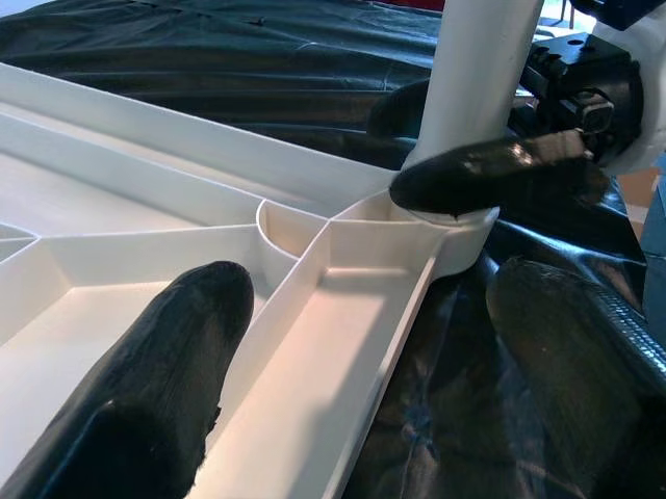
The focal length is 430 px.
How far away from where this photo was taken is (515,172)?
0.145 m

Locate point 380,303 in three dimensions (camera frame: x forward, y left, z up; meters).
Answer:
(0.180, -0.018, -0.022)

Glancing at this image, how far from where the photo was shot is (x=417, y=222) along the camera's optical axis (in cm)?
17.3

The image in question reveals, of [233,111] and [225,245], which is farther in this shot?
[233,111]

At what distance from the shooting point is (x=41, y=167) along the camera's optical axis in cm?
26.1

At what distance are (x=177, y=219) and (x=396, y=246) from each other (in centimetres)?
11.9

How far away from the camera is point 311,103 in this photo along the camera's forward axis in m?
0.322

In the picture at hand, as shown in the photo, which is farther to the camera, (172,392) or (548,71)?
(548,71)

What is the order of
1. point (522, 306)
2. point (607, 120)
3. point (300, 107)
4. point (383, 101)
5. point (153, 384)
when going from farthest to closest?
point (300, 107), point (383, 101), point (607, 120), point (522, 306), point (153, 384)

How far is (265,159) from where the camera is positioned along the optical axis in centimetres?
22.7

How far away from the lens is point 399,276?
0.624ft

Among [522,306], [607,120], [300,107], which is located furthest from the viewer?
[300,107]

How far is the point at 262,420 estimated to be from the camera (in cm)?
14.1

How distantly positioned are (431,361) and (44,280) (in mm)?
159

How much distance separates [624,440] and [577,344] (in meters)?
0.015

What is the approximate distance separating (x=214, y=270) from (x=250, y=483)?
7.5cm

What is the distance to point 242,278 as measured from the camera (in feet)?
0.317

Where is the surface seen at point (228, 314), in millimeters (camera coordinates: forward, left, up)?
(86, 22, -13)

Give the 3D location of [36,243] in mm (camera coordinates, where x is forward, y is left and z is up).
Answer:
(165, 118, 4)

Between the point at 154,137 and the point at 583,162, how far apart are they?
0.231m

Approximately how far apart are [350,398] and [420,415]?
0.083 ft

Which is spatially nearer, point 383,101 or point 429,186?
point 429,186

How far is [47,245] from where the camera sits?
0.166 metres
